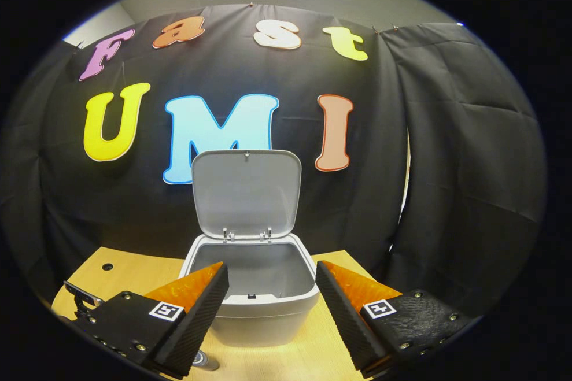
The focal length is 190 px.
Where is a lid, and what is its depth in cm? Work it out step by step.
Pixel: (244, 180)
Edge pixels: (194, 193), (298, 195)
Apparent span = √((298 - 194)² + (195 - 193)²) = 104 px
True span ≈ 18.3 cm
Depth = focal length · true span / apparent span = 190 · 18.3 / 104 = 33.4 cm
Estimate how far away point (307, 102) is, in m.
0.526
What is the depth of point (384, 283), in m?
0.647
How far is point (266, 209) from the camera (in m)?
0.332
